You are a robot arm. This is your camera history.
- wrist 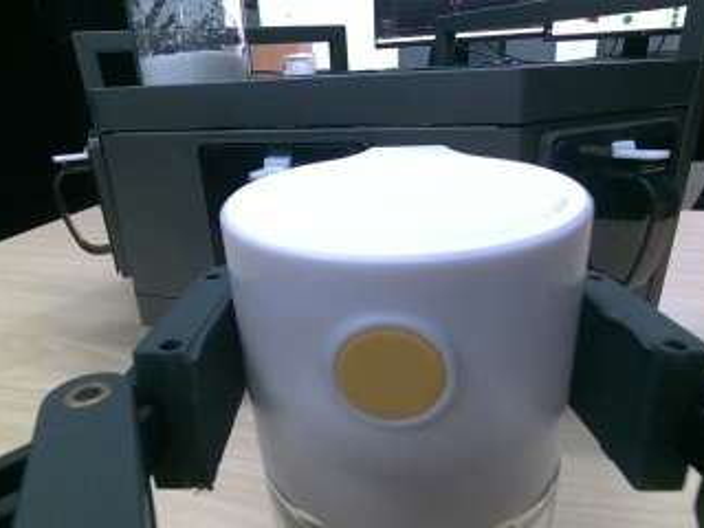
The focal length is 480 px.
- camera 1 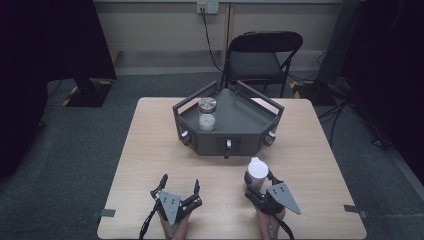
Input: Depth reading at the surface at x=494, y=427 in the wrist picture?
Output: 7.0cm
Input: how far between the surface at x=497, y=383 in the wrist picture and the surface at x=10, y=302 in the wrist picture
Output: 42.8cm
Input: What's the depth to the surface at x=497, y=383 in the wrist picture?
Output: 6.7cm
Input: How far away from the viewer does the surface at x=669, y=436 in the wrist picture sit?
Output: 6.9cm
